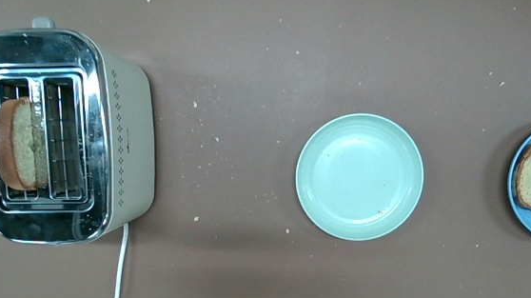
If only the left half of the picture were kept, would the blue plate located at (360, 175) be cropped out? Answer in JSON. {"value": "yes"}
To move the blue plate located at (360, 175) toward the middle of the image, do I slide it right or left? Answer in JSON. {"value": "left"}
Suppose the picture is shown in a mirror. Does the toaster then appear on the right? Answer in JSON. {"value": "yes"}
